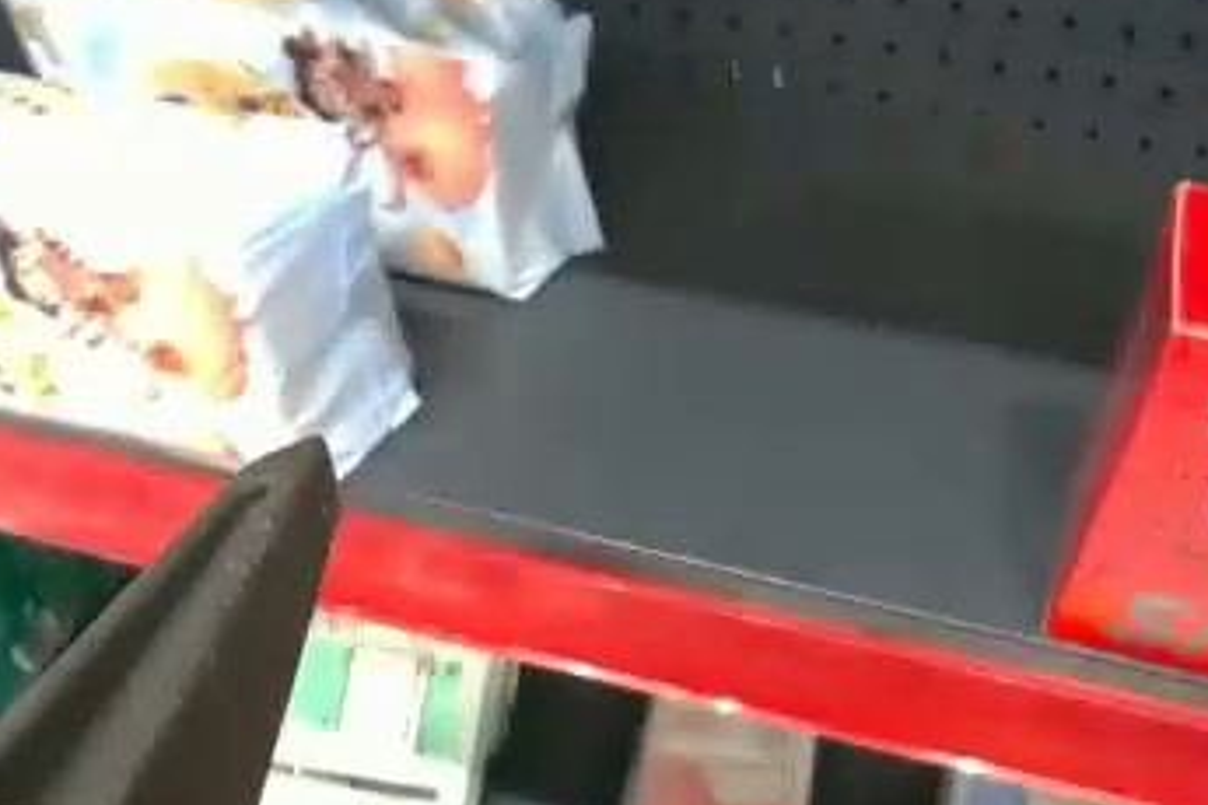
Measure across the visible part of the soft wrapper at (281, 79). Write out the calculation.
Real size ≈ 21.2 cm
Endpoints: (13, 18), (576, 148)
Size in the image = √((576 - 13)² + (148 - 18)²) = 578 px
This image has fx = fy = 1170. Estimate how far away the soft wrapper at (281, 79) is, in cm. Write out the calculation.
Depth = focal length · real size / size in the image = 1170 · 21.2 / 578 = 42.9 cm
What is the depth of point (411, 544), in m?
0.375
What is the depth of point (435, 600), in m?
0.383
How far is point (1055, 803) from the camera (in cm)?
71.5
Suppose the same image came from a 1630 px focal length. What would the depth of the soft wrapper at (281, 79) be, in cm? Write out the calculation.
Depth = focal length · real size / size in the image = 1630 · 21.2 / 578 = 59.8 cm
